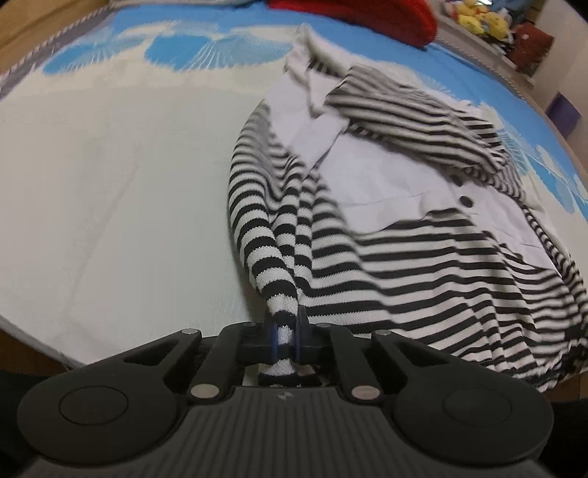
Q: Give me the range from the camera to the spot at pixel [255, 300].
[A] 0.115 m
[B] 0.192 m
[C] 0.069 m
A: B
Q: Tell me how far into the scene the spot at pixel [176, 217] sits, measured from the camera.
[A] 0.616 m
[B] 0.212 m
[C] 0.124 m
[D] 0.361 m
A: B
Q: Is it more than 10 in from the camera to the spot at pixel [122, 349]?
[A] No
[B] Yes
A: A
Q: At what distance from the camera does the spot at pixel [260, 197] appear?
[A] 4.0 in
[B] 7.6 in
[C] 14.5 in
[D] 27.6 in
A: B
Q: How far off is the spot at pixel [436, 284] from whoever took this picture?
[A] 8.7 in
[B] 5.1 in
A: A
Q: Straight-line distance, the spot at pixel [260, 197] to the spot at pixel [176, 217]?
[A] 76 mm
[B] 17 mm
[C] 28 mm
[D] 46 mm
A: A
